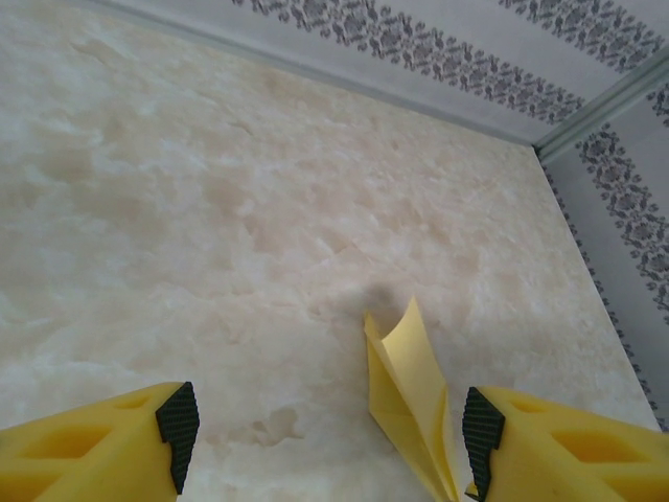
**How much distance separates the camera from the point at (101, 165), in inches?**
Approximately 14.0 inches.

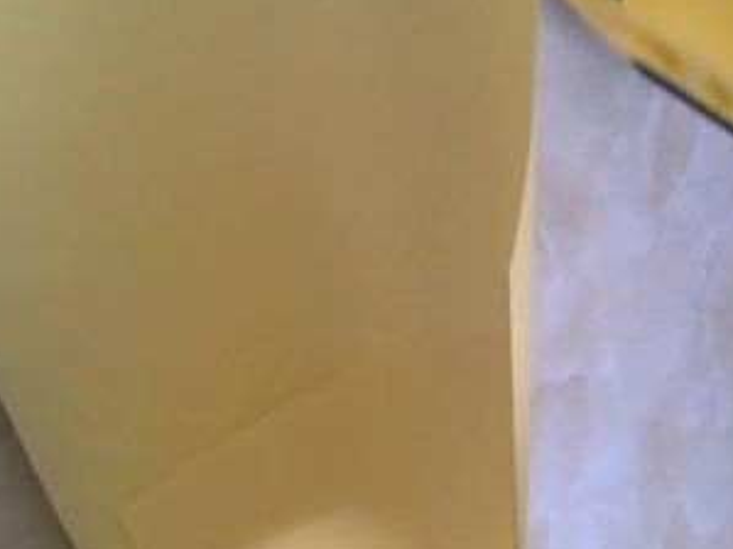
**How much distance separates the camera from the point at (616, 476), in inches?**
Approximately 6.9 inches.

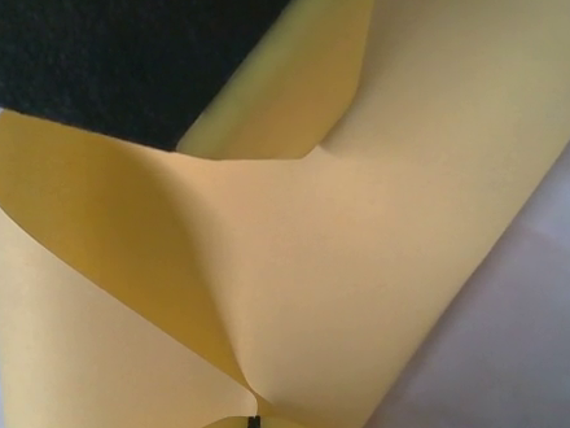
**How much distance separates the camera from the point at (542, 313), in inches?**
Approximately 3.5 inches.

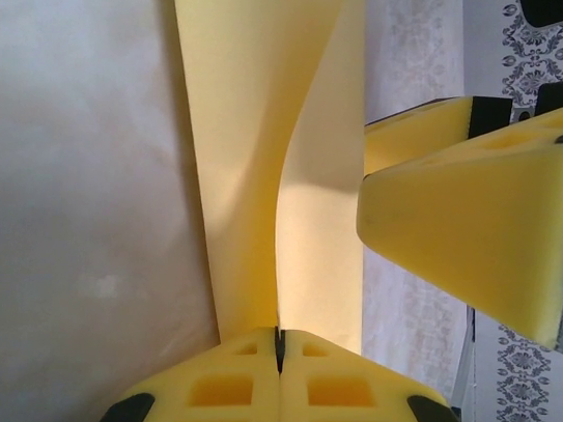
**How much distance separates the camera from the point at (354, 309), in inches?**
Approximately 5.0 inches.

